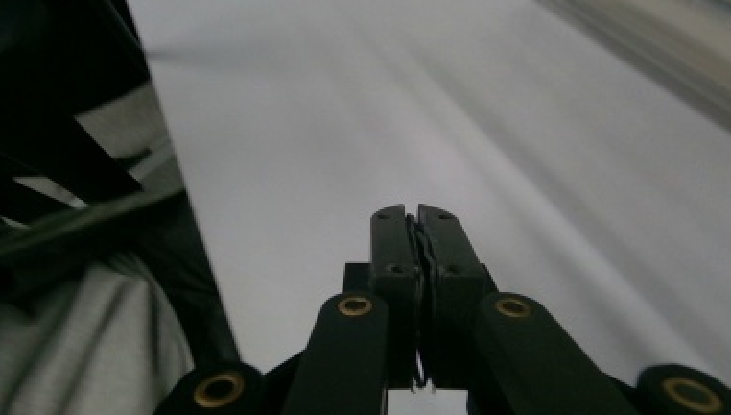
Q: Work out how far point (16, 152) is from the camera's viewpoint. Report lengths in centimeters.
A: 45.1
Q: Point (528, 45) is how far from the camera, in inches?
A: 8.2
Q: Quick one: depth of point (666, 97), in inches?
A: 6.7
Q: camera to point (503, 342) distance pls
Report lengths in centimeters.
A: 6.0
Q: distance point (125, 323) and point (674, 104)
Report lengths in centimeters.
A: 37.6
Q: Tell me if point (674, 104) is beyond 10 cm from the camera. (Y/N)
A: Y.
